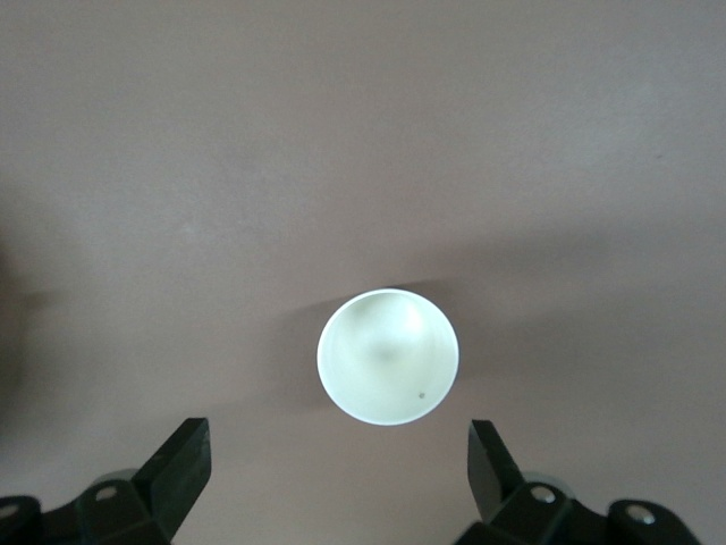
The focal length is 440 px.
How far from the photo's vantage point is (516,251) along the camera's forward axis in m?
0.319

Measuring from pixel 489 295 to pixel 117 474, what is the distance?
1.024 feet

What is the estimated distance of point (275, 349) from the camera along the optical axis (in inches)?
12.79

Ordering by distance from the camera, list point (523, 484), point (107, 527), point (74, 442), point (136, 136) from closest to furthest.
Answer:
1. point (107, 527)
2. point (523, 484)
3. point (136, 136)
4. point (74, 442)

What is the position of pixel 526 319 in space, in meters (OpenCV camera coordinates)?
(0.119, 0.031, 0.325)

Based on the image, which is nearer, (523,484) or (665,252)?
(523,484)

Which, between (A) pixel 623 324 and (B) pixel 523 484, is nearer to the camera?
(B) pixel 523 484

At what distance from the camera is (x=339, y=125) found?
1.012 feet

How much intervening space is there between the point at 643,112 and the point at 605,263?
0.110 metres

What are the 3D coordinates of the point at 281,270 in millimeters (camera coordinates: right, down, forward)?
(-61, -5, 319)

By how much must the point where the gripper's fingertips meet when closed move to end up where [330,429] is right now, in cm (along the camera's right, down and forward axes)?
(-1.7, 5.3, 16.8)

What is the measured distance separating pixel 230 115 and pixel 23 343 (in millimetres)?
228

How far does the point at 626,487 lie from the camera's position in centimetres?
33.9

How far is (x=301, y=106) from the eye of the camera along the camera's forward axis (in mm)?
307

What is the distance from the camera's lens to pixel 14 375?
0.325m

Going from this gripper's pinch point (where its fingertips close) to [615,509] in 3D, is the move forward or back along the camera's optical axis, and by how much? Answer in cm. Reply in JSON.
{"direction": "back", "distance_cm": 6.7}

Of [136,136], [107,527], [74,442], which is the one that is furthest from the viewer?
[74,442]

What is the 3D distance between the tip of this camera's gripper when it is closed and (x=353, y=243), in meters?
0.176

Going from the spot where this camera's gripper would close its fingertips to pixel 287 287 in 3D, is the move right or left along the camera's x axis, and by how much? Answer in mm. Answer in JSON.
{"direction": "left", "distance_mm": 47}

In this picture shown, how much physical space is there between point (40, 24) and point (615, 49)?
398mm

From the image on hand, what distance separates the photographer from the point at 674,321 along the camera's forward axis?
0.326 meters

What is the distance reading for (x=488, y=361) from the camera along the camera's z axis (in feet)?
1.075

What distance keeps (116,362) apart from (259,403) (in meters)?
0.110

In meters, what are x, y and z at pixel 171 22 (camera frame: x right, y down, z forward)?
(-0.134, -0.176, 0.300)

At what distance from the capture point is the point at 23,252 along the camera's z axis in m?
0.315

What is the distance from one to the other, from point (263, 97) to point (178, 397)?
8.98 inches

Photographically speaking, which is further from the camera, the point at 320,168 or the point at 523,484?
the point at 320,168
